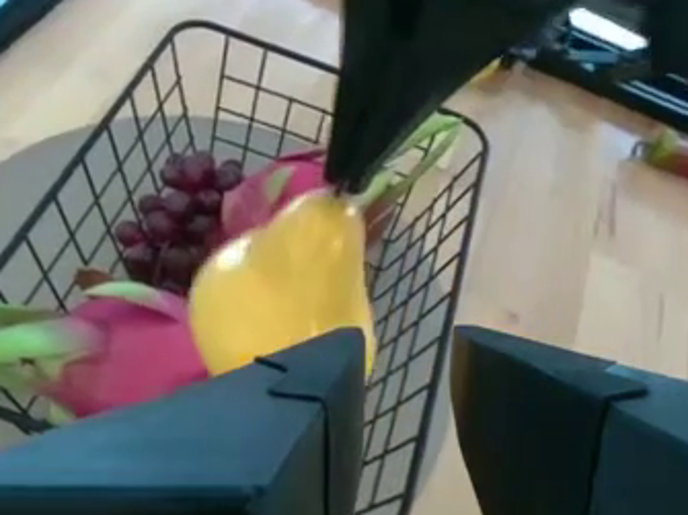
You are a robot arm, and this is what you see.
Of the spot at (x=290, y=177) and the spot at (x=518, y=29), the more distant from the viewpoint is the spot at (x=290, y=177).
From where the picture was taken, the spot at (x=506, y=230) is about fifty-eight centimetres away.
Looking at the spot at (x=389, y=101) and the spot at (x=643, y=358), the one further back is the spot at (x=643, y=358).
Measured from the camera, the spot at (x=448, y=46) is twenty centimetres away.
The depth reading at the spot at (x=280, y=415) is six centimetres.
